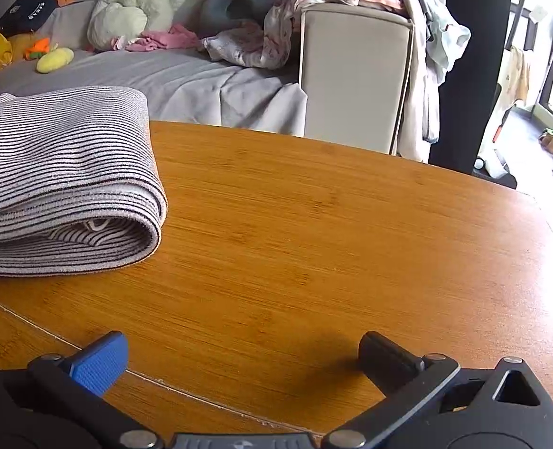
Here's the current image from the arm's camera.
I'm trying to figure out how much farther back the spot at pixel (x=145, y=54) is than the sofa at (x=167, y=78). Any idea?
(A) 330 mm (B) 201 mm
B
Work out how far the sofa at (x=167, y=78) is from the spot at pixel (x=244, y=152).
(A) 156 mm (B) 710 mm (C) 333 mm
B
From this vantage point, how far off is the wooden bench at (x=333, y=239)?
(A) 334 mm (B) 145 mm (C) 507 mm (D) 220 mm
D
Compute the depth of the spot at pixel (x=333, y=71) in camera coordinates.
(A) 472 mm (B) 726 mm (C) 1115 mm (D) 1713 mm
B
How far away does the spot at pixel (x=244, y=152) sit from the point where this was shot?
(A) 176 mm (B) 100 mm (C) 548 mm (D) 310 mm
D
